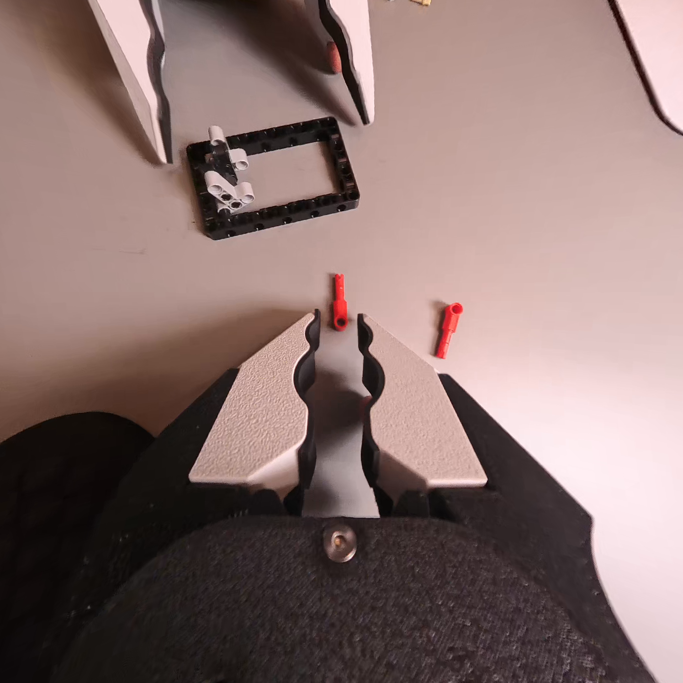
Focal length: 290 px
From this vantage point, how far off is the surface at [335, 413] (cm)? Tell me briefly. Around 15.3 centimeters.
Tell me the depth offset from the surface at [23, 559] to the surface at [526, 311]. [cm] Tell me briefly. By about 5.0 centimeters.
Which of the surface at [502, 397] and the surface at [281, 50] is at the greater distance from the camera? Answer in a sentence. My answer is the surface at [281, 50].
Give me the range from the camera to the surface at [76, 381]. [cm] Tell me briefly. Roughly 14.8 centimeters.
